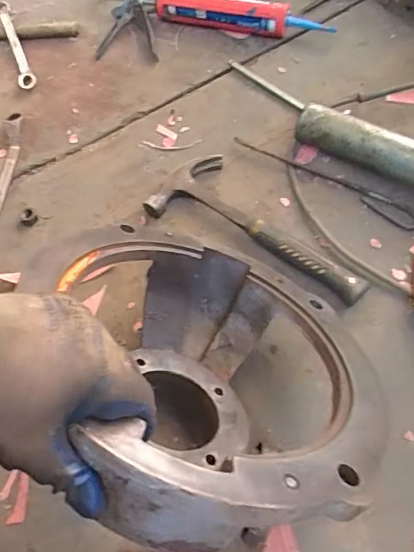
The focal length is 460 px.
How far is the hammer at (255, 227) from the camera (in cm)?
64.6
